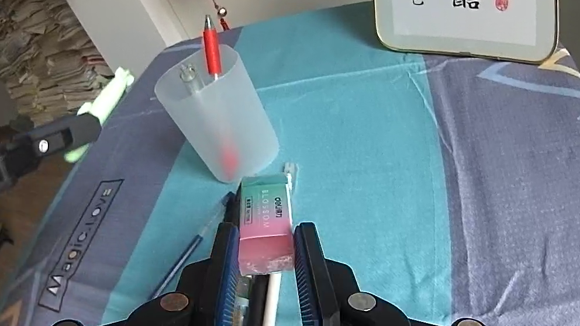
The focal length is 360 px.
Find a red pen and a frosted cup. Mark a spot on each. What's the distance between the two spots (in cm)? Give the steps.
Red pen: pixel (211, 45), depth ~ 28.9 cm
Frosted cup: pixel (221, 117), depth ~ 26.6 cm
Offset in the image plane ~ 6.2 cm
Depth offset = 28.9 - 26.6 = 2.3 cm
Total distance = sqrt(offset in the image plane**2 + depth offset**2) = sqrt(6.2**2 + 2.3**2) = 6.6 cm
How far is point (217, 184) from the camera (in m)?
0.317
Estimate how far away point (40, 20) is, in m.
0.998
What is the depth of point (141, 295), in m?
0.254
